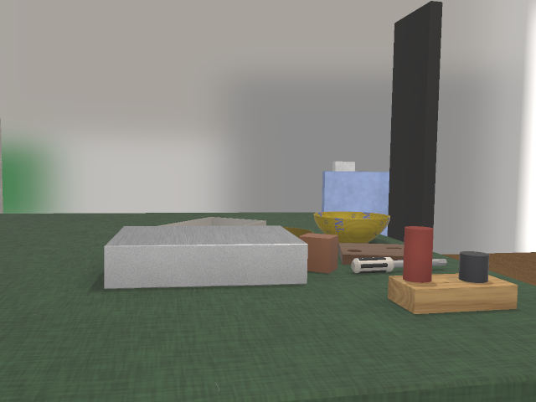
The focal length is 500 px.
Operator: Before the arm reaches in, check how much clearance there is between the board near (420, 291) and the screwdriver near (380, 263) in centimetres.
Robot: 8.6 cm
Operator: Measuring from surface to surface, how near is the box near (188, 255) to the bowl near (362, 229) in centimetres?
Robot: 11.1 cm
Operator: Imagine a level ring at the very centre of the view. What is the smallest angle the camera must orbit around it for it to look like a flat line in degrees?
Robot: 4°
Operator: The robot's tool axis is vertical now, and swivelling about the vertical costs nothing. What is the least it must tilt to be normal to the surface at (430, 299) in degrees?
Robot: 90°
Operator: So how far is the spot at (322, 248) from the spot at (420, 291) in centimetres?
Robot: 15.1 cm
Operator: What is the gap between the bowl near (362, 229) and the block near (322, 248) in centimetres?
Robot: 13.4 cm
